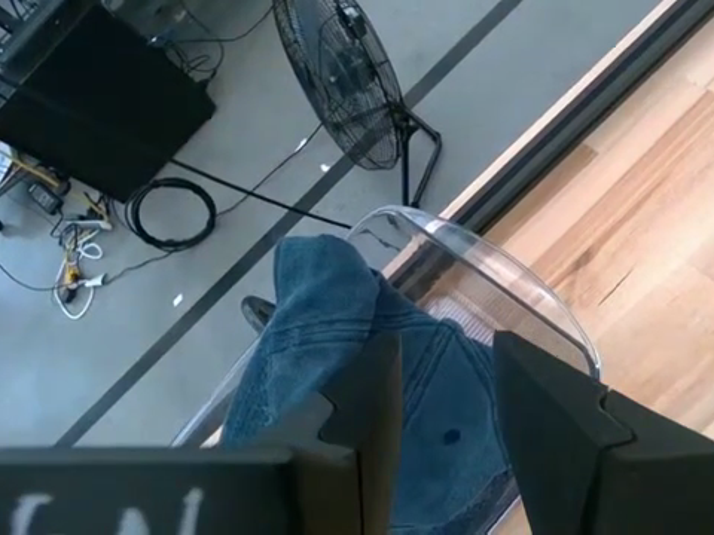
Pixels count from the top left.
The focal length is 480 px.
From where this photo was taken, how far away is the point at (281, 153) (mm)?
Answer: Estimated at 1876 mm.
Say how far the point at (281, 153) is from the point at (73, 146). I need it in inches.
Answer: The distance is about 31.7 in.
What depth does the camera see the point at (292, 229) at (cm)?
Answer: 169.1 cm.
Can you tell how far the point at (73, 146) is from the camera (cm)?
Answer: Maybe 195.7 cm.
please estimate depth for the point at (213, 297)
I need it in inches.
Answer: Roughly 69.1 in.
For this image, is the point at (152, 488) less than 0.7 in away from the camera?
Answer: no
